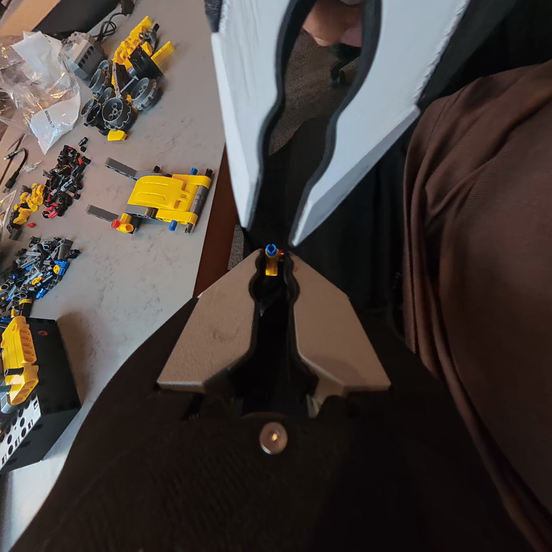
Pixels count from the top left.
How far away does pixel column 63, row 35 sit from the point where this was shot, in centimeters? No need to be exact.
~56 centimeters.
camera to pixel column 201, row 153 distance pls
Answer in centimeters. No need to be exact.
~21 centimeters.
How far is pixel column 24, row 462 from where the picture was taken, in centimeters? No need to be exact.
~17 centimeters.
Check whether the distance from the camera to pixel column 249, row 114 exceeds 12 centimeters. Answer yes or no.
No.
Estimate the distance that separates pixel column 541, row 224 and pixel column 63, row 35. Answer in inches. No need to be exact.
~37 inches.
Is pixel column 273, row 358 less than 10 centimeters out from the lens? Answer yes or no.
No.
